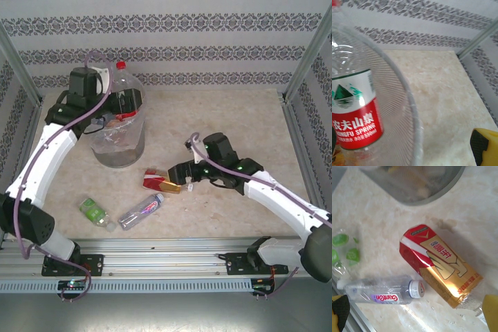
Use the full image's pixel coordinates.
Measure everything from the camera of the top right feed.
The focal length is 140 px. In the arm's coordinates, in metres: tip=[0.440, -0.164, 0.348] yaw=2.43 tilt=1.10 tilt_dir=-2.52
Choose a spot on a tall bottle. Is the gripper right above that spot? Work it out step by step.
Tall bottle: at (352, 113)
Where the gripper would land: (368, 152)
Gap right in the image ~ -0.031 m
Gap up in the image ~ 0.034 m
Image right, in the arm's axes = (cos(yaw), sin(yaw)) = (cos(2.43), sin(2.43)) = (-0.757, 0.653)
Image up, in the arm's axes = (-sin(yaw), cos(yaw)) = (-0.653, -0.757)
Move = gap right * image right + gap up * image up = -0.031 * (-0.757, 0.653) + 0.034 * (-0.653, -0.757) = (0.001, -0.046) m
Target = tip + move = (0.440, -0.164) + (0.001, -0.046) = (0.441, -0.210) m
Distance to move = sqrt(0.001**2 + (-0.046)**2) = 0.046 m
Lined up (within 0.02 m)? 0.046 >= 0.02, so no
